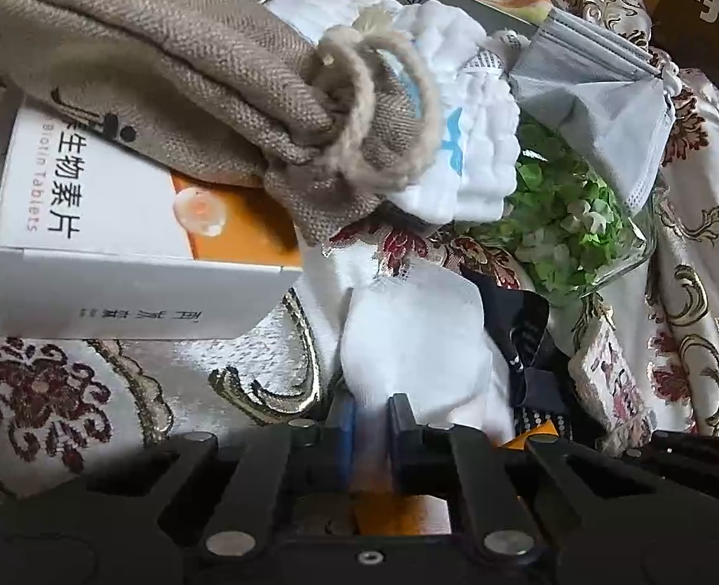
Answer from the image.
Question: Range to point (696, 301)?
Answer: 263 millimeters

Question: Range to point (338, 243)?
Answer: 190 millimeters

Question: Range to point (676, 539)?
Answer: 51 millimeters

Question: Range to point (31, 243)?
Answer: 80 millimeters

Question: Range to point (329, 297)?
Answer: 174 millimeters

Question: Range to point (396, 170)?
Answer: 93 millimeters

